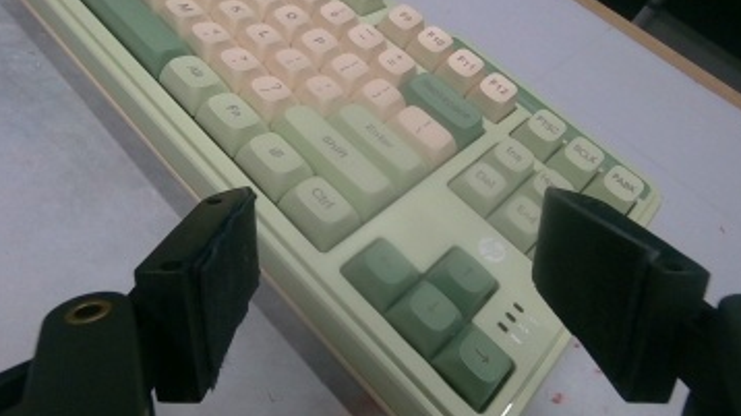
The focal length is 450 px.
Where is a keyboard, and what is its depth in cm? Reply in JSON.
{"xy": [290, 85], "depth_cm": 17.9}
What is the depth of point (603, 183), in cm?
17.9
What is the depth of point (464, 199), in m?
0.168
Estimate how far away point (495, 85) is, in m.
0.198
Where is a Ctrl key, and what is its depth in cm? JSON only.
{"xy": [315, 205], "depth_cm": 14.4}
